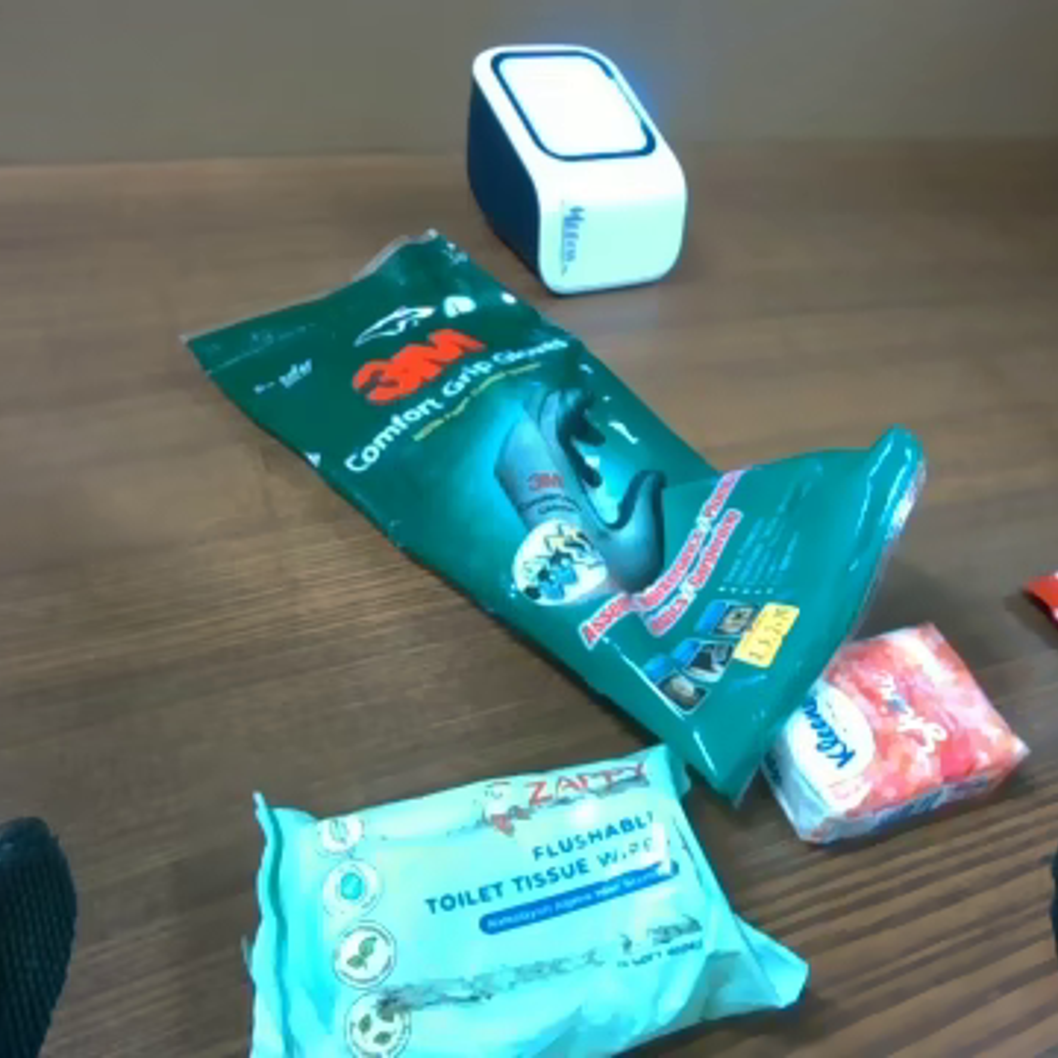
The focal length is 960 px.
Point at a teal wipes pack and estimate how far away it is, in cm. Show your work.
Location: (509, 894)
Endpoints: (252, 950), (724, 890)
Size in pixels = √((724 - 252)² + (950 - 890)²) = 476 px
Actual size ≈ 11.0 cm
Distance from the camera = focal length × actual size / size in pixels = 960 × 11.0 / 476 = 22.2 cm
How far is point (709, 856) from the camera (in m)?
0.274
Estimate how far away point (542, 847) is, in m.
0.233
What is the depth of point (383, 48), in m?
0.571
